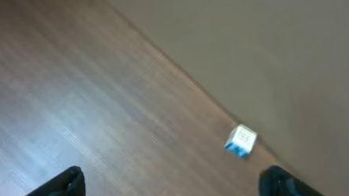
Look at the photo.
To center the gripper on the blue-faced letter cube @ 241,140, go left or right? The blue-faced letter cube @ 241,140 is positioned to the gripper's right.
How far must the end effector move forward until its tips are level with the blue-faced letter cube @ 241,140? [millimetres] Moving straight along its axis, the tool tip reaches the level of the blue-faced letter cube @ 241,140 after 227 millimetres.
